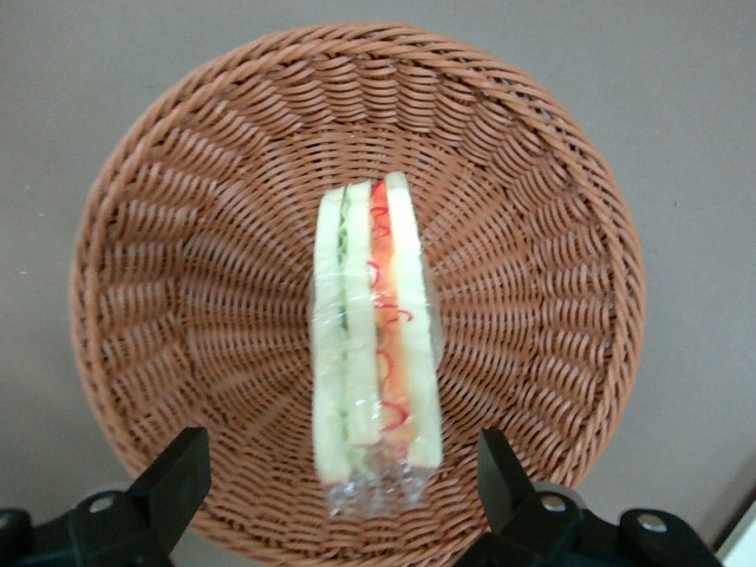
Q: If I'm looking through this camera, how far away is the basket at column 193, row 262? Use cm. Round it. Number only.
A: 27
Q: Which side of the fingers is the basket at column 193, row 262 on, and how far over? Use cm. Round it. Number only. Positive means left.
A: 10
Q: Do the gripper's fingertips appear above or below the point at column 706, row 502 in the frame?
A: above
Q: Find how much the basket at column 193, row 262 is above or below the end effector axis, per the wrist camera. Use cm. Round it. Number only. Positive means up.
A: 5
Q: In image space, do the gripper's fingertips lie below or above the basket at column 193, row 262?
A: below
